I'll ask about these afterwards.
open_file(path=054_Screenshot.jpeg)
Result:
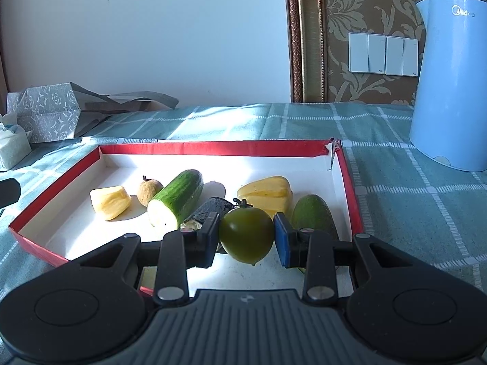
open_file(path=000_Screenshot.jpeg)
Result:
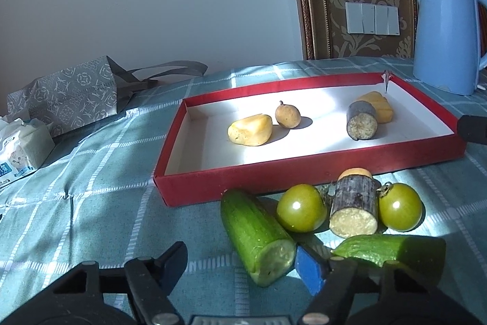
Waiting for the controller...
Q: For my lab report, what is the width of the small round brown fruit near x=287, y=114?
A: About 3.1 cm.
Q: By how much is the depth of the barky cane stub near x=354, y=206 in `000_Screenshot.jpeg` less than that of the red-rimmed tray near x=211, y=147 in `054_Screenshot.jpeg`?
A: 14.9 cm.
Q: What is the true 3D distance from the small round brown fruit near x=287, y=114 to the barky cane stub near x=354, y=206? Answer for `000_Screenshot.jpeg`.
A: About 15.5 cm.
